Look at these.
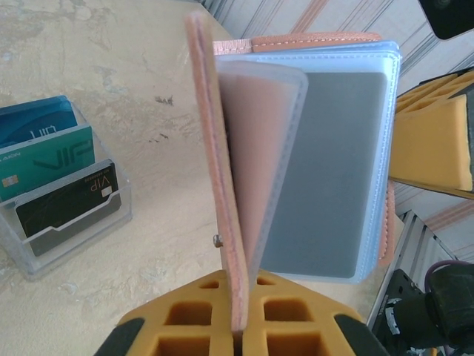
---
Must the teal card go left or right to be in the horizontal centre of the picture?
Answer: right
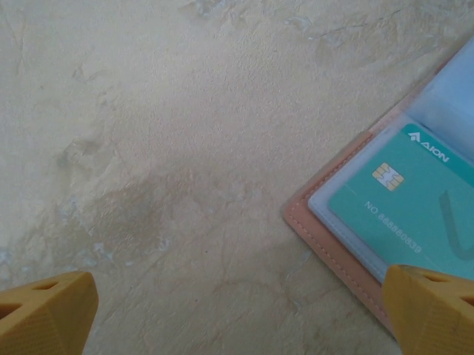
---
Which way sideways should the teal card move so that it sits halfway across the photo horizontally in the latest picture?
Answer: left
